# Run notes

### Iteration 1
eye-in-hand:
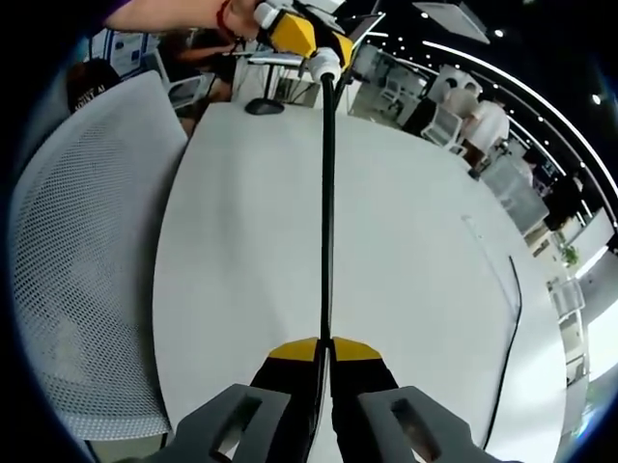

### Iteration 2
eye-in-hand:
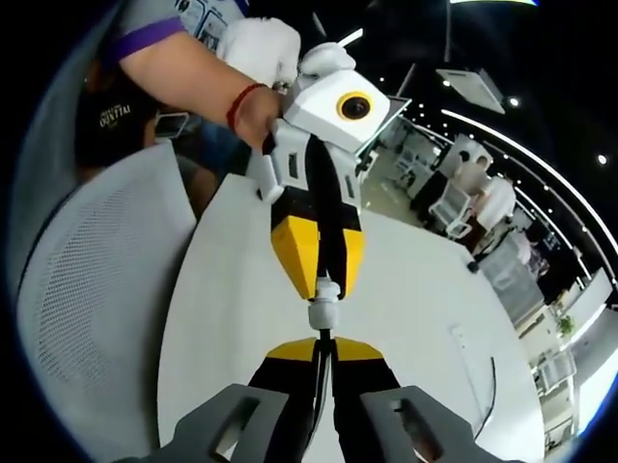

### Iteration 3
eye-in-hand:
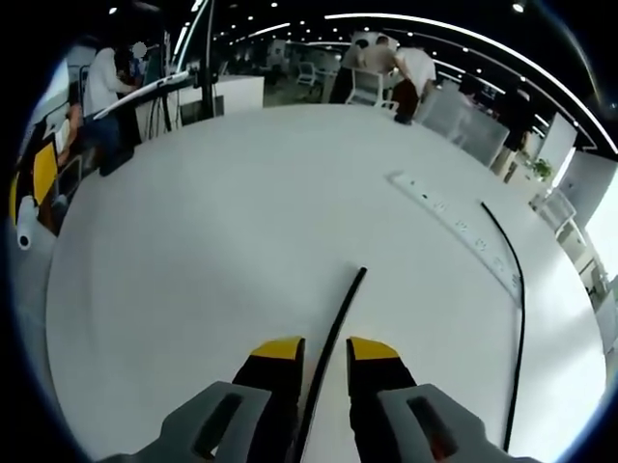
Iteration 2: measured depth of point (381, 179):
407.5 cm
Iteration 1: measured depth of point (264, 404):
4.8 cm
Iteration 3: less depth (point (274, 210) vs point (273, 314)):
point (273, 314)
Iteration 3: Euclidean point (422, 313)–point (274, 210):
18.0 cm
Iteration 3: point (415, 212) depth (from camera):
25.5 cm
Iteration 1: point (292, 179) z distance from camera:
28.6 cm
